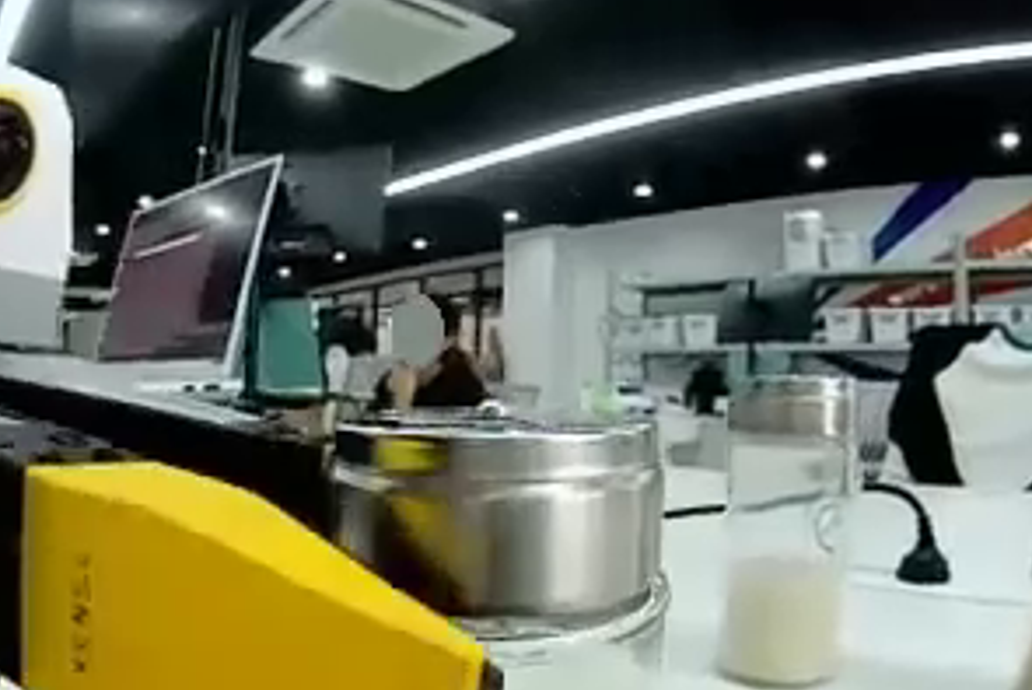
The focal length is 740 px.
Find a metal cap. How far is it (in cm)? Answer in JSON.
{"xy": [484, 516], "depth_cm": 8.4}
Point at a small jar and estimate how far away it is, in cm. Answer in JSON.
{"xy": [795, 453], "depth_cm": 25.9}
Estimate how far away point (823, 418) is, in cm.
25.6
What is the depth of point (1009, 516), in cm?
62.0
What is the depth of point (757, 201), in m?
5.363
